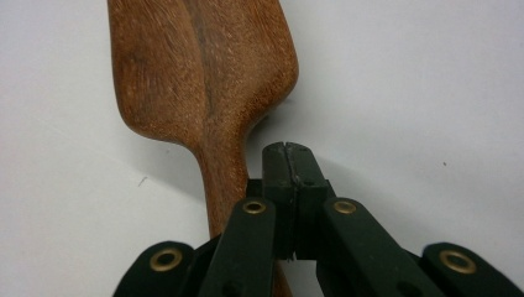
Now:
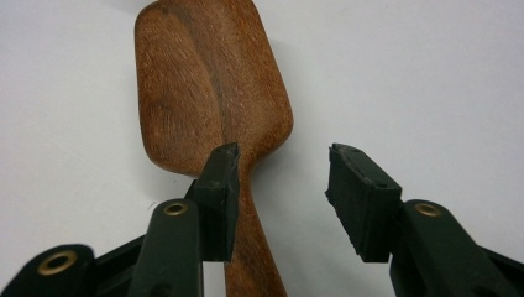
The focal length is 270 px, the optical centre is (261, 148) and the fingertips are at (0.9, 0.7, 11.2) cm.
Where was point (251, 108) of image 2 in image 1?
[242, 54]
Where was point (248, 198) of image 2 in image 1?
[239, 166]
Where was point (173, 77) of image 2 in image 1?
[147, 21]
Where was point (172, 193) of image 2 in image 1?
[166, 165]
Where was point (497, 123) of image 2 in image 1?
out of view
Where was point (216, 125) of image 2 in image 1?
[198, 78]
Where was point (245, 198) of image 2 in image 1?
[236, 167]
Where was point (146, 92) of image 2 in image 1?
[118, 43]
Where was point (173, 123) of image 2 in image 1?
[147, 78]
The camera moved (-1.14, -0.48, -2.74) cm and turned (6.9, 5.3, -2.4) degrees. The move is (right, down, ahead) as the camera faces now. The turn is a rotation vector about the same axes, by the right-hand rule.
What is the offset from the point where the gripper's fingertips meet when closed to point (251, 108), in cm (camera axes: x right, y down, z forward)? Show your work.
Match in image 1: (242, 54)
Lens distortion: small
With the camera's turn undone = (242, 54) rotated by (-6.9, -5.3, 2.4) degrees = (221, 87)
Disparity in x = 221 − 251 = -30 px
Pixels from centre = 221 − 261 = -40 px
Depth = (focal length × move right − pixels from centre × move ahead) ÷ disparity = (270 × (-1.14) − (-40) × (-2.74)) ÷ (-30) = (-307.8 − 109.6) ÷ (-30) = -417.4 ÷ (-30) = 13.9 cm
Right of the camera = (x − centre x) × depth ÷ focal length = (251 − 261) × 13.9 ÷ 270 = -0.5 cm
Down from the camera = (y − centre y) × depth ÷ focal length = (108 − 148) × 13.9 ÷ 270 = -2.1 cm
From the fingertips = (right, down, depth) − fingertips = (-0.5, -2.1, 13.9) − (0.9, 0.7, 11.2) = (-1.4, -2.8, 2.7) cm
Would closing now pinch that exact spot? no
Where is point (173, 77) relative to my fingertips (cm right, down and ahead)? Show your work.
Match in image 1: (147, 21)
Lens distortion: small
With the camera's turn undone = (147, 21) rotated by (-6.9, -5.3, 2.4) degrees = (128, 49)
Disparity in x = 128 − 173 = -45 px
Pixels from centre = 128 − 261 = -133 px
Depth = (focal length × move right − pixels from centre × move ahead) ÷ disparity = (270 × (-1.14) − (-133) × (-2.74)) ÷ (-45) = (-307.8 − 364.42) ÷ (-45) = -672.22 ÷ (-45) = 14.9 cm
Right of the camera = (x − centre x) × depth ÷ focal length = (173 − 261) × 14.9 ÷ 270 = -4.9 cm
Down from the camera = (y − centre y) × depth ÷ focal length = (77 − 148) × 14.9 ÷ 270 = -3.9 cm
From the fingertips = (right, down, depth) − fingertips = (-4.9, -3.9, 14.9) − (0.9, 0.7, 11.2) = (-5.8, -4.6, 3.7) cm
Would closing now pinch that exact spot? no
